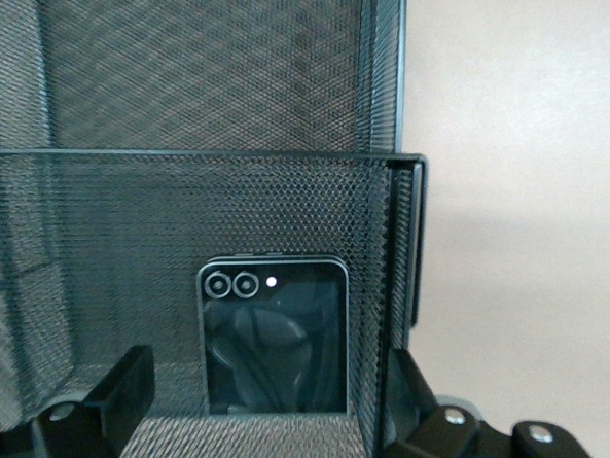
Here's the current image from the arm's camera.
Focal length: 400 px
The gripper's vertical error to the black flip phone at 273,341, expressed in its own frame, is 4.7 cm down.
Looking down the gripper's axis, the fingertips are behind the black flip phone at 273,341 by 11.8 cm.
